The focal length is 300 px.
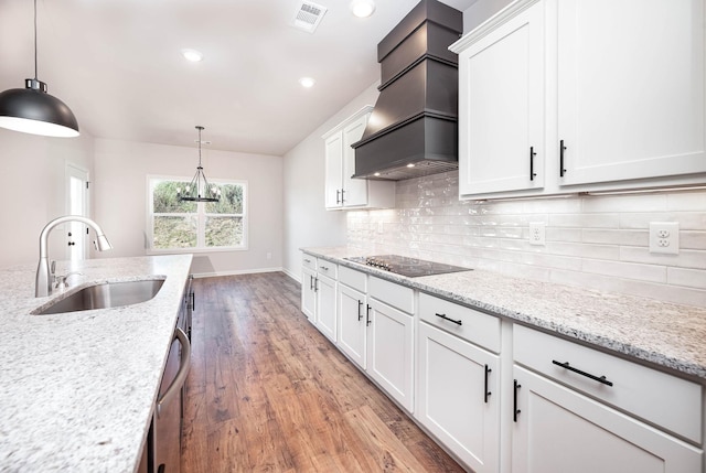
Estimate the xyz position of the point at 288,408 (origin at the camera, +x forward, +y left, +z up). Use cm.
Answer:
(201, 43, -114)

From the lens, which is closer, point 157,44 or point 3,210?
point 157,44

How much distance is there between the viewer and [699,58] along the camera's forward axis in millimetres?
965

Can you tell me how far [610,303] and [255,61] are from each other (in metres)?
3.17

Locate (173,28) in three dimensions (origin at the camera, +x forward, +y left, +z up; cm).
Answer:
(236, 140, 163)

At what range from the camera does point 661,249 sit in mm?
1257

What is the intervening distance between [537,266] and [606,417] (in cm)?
89

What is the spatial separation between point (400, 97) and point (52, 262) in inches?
90.1

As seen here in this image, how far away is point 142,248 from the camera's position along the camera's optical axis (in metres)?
5.85

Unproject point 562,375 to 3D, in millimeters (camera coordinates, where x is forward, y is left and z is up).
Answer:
(1048, -724, -481)

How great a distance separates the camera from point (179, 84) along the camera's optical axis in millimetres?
3299

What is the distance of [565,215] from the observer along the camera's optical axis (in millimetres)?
1566

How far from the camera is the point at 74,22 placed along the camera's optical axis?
227 cm

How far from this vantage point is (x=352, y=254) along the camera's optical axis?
10.0ft

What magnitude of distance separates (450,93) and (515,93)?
21.9 inches

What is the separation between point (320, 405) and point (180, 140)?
546 centimetres

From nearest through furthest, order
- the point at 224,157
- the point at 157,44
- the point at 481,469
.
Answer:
1. the point at 481,469
2. the point at 157,44
3. the point at 224,157

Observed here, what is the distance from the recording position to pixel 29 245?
3600 millimetres

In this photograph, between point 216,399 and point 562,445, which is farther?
point 216,399

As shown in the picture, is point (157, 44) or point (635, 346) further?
point (157, 44)

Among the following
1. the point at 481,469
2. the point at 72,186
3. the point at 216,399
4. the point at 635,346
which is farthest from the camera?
the point at 72,186

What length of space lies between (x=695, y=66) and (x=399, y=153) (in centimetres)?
135

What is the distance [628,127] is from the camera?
43.9 inches
